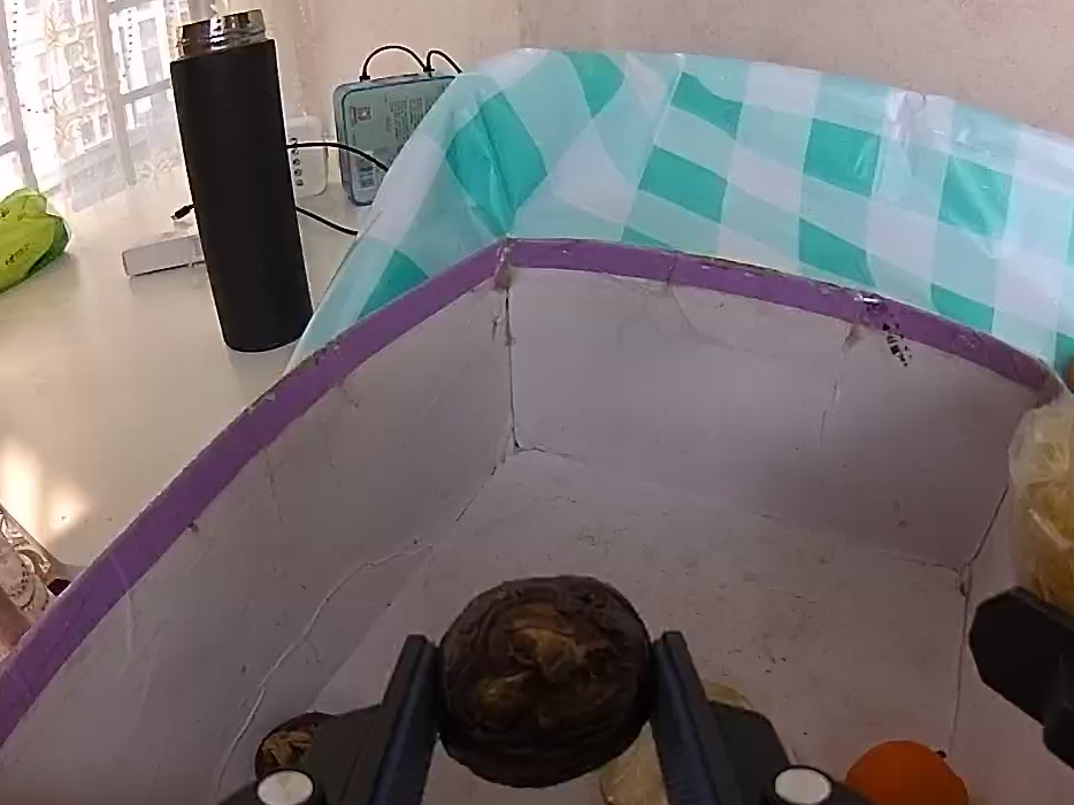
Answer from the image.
Does the black flask appear somewhere other than left of the photo's centre?
(A) yes
(B) no
=> B
Which way do you tap the black flask, right or left in this view, to close the gap between it and the dark brown round fruit at <546, 692>?
(A) left
(B) right
=> B
If you stood where the camera is, facing the same way, which way, left or right, would you turn your head to look straight at the green packet at <12, 244>?
(A) left
(B) right
=> A
A time-of-flight sensor at the camera times light round trips. Which gives the shorter round trip: the green packet at <12, 244> or the black flask?
(A) the black flask
(B) the green packet
=> A
In image pixel coordinates, with x growing rightward, does the dark brown round fruit at <546, 692> have a smaller x value than the green packet at <12, 244>?
(A) no
(B) yes
=> A
